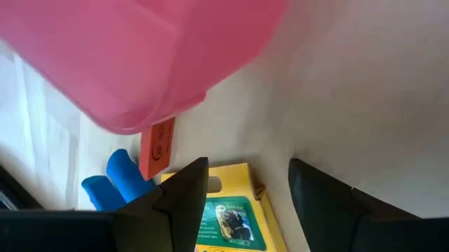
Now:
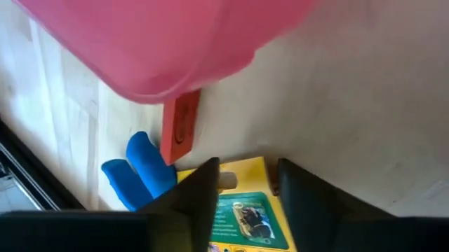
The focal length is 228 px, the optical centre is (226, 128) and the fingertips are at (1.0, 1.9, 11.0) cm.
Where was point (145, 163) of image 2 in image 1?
[125, 178]
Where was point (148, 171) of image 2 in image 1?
[127, 186]
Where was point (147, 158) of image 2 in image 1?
[127, 174]
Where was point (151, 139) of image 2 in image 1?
[131, 156]
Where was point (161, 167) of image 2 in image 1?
[140, 182]
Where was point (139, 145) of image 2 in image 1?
[120, 162]
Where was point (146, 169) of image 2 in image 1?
[125, 184]
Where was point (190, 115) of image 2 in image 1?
[166, 134]
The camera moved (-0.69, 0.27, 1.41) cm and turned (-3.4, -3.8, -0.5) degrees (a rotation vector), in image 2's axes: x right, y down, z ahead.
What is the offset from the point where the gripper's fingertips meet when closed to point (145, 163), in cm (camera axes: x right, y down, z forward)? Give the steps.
In image 1: (125, 178)
Lens distortion: small
Without the rotation = (125, 178) rotated by (3.4, 3.8, 0.5) degrees = (143, 162)
Disparity in x = 143 - 145 = -2 px, too small to triangulate
Depth by eye ~ 14.0 cm
Right of the camera = (x - centre x) * depth / focal length = (145 - 226) * 14.0 / 228 = -5.0 cm
Down from the camera = (y - centre y) * depth / focal length = (163 - 128) * 14.0 / 228 = 2.1 cm
From the fingertips = (right, down, depth) - fingertips = (-5.0, 2.1, 14.0) - (1.0, 1.9, 11.0) = (-6.0, 0.2, 3.0) cm
If I closed now, would that point be between the fingertips? no
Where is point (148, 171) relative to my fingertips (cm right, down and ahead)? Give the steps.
In image 1: (127, 186)
Lens distortion: small
Without the rotation = (127, 186) rotated by (3.4, 3.8, 0.5) degrees = (145, 170)
Disparity in x = 145 - 148 = -3 px, too small to triangulate
Depth by eye ~ 14.0 cm
Right of the camera = (x - centre x) * depth / focal length = (148 - 226) * 14.0 / 228 = -4.8 cm
Down from the camera = (y - centre y) * depth / focal length = (171 - 128) * 14.0 / 228 = 2.6 cm
From the fingertips = (right, down, depth) - fingertips = (-4.8, 2.6, 14.0) - (1.0, 1.9, 11.0) = (-5.8, 0.7, 3.0) cm
If I closed now, would that point be between the fingertips? no
